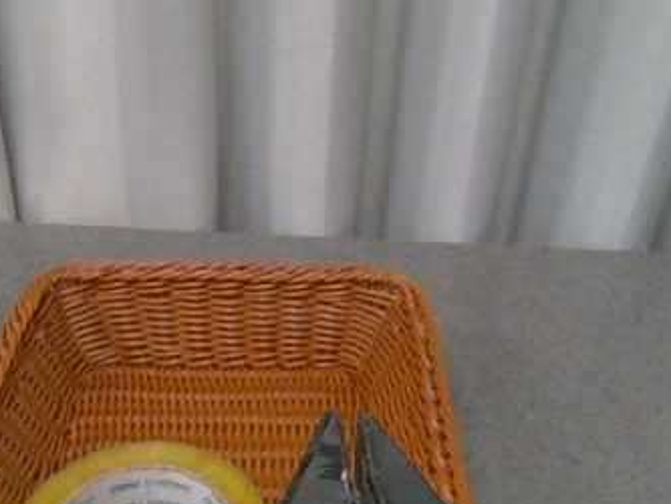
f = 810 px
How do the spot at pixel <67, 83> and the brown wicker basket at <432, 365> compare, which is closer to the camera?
the brown wicker basket at <432, 365>
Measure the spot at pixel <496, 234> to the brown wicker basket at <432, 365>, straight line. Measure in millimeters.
approx. 297 mm
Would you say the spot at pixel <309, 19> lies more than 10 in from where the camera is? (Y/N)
Y
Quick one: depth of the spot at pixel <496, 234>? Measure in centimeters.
approx. 70.6 cm
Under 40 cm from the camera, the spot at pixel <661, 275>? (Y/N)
N
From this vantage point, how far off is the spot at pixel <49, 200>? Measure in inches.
approx. 25.9 in
